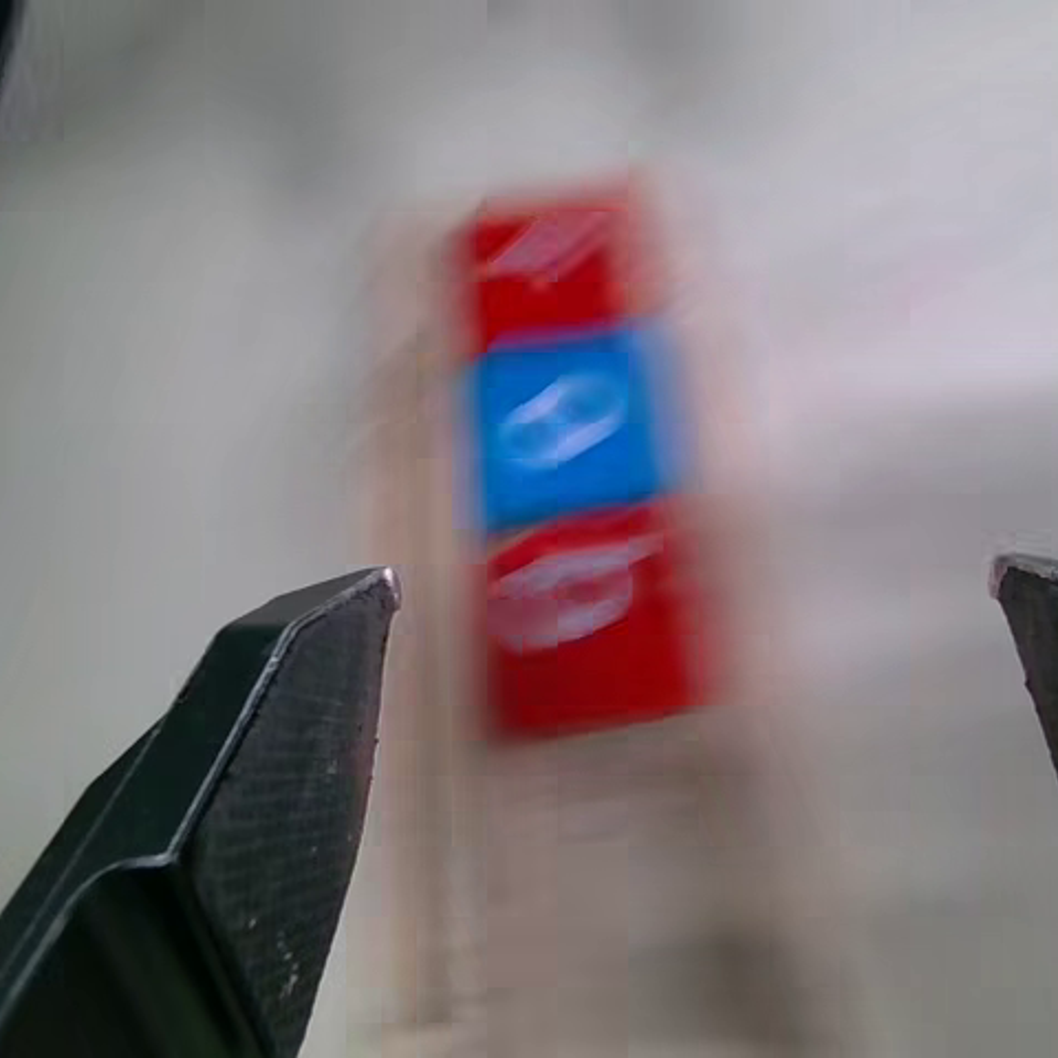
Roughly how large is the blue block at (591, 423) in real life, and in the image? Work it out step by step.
Real span ≈ 3.1 cm
Opposite edges: (475, 443), (660, 412)
Apparent span = √((660 − 475)² + (443 − 412)²) = 188 px
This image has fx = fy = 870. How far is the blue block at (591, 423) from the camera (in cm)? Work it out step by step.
Distance from the camera = focal length × real span ÷ apparent span = 870 × 3.1 ÷ 188 = 14.3 cm
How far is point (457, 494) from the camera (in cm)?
14.5
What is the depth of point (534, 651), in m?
0.13
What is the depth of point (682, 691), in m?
0.12
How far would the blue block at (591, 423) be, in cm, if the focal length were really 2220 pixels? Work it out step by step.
Distance from the camera = focal length × real span ÷ apparent span = 2220 × 3.1 ÷ 188 = 36.6 cm
